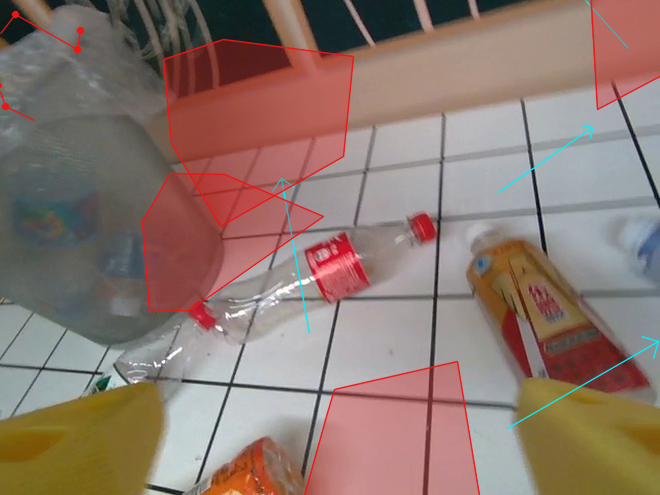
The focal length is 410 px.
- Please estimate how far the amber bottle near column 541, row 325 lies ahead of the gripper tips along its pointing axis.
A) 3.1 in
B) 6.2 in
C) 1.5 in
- B)
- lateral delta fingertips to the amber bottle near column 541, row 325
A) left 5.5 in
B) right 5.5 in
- B)
